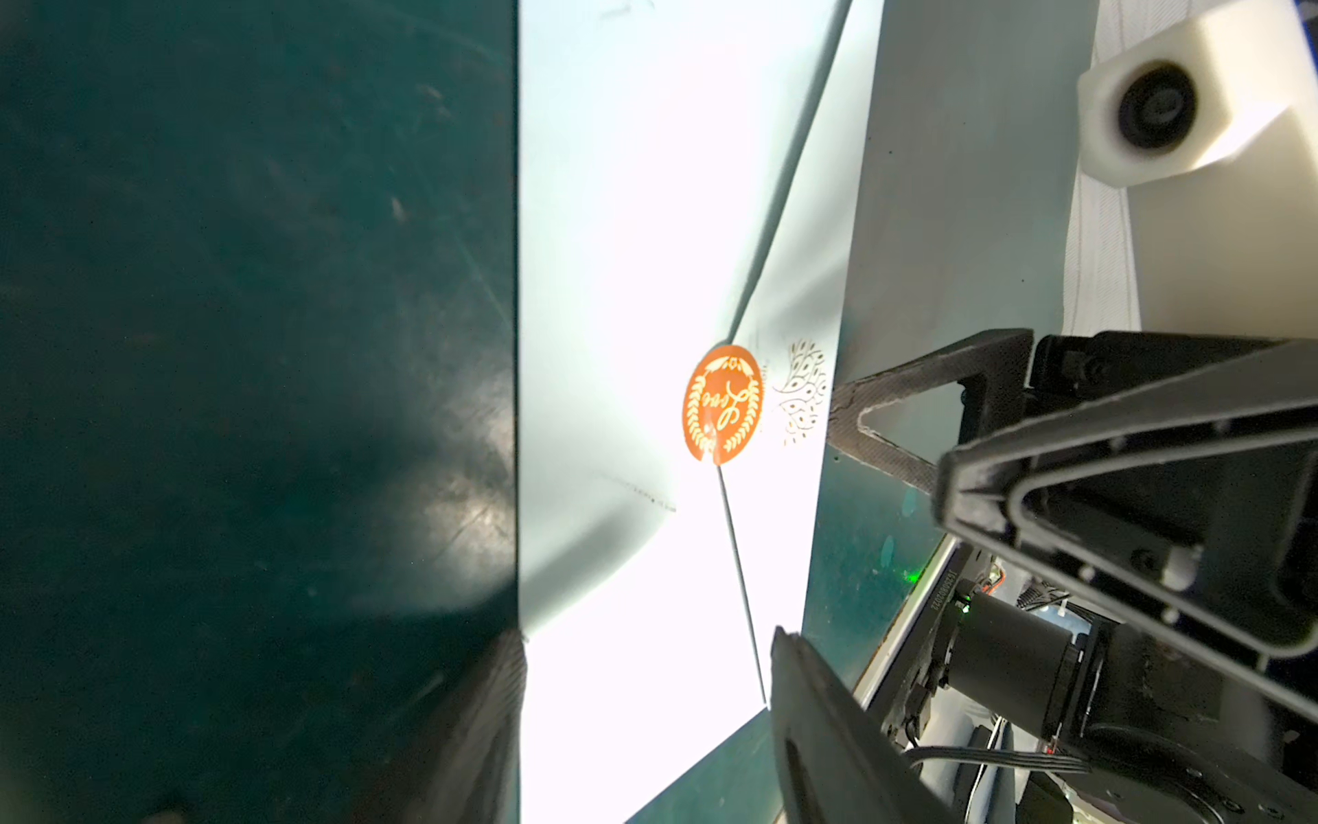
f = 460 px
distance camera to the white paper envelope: 12.2cm
